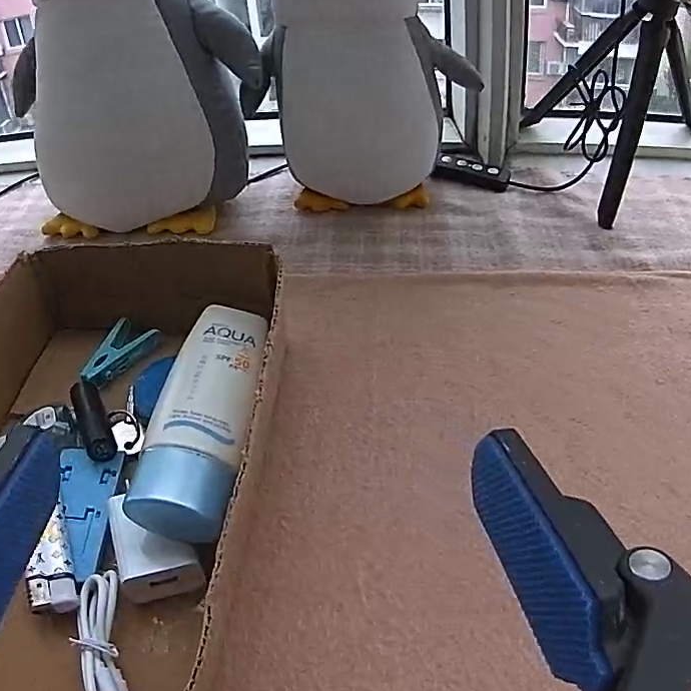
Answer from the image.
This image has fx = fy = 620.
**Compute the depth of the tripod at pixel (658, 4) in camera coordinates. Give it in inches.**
Maybe 14.3 in.

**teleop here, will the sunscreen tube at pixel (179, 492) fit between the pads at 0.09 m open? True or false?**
true

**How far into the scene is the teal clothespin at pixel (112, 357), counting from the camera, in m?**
Somewhere near 0.352 m.

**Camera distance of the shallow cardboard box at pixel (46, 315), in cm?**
38.6 cm or so.

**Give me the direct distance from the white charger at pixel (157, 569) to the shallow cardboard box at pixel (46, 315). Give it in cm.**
Looks like 20.7 cm.

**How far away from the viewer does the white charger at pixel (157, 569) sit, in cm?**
Roughly 22.8 cm.

